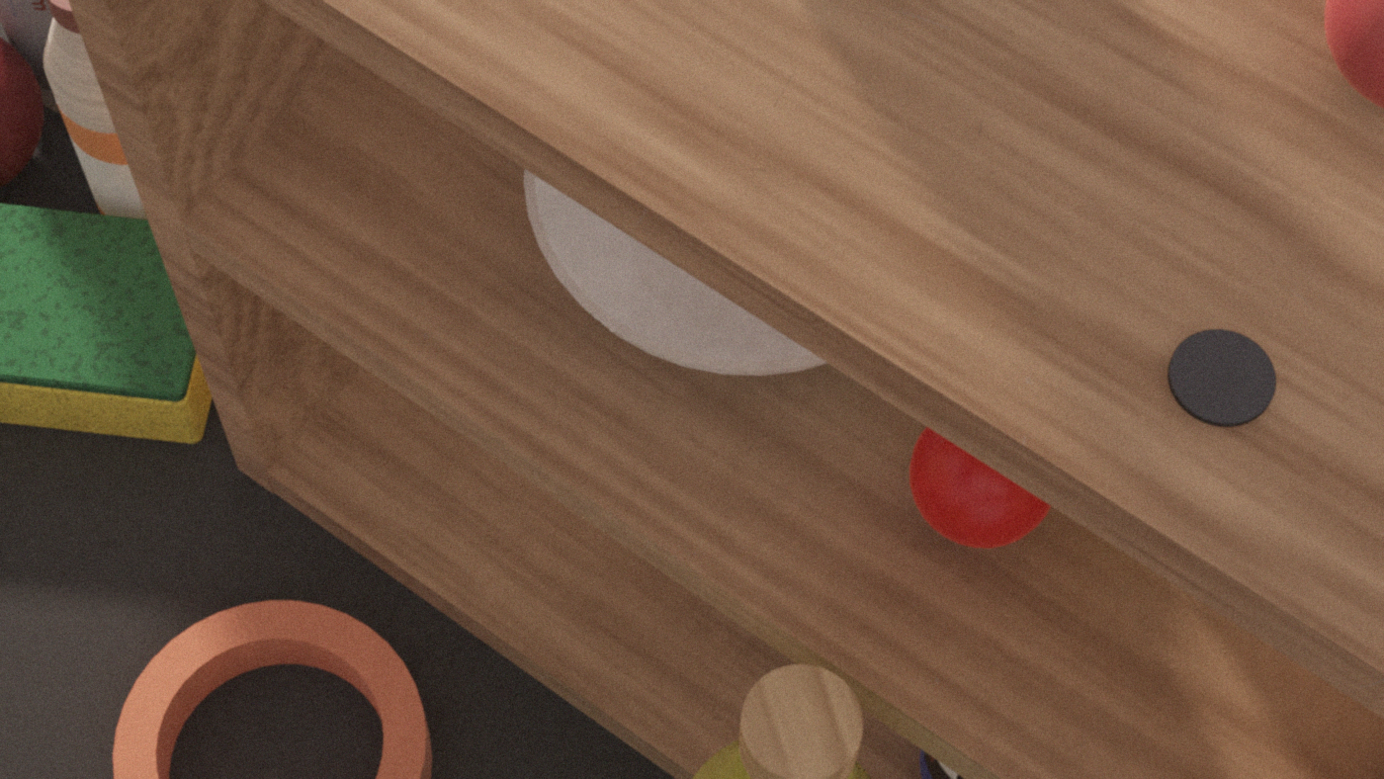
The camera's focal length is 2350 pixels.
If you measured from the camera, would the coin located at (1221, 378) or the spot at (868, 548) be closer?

coin located at (1221, 378)

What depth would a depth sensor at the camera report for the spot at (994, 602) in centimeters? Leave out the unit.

63.8

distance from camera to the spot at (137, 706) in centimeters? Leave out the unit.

79.3

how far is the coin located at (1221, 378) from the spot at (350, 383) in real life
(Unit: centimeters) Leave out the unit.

45.0

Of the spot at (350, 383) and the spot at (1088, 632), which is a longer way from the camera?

spot at (350, 383)

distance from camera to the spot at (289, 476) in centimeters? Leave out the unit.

84.2

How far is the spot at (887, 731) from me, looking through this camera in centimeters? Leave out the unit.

80.1

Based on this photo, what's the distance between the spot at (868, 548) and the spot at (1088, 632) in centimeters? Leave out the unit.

6.3

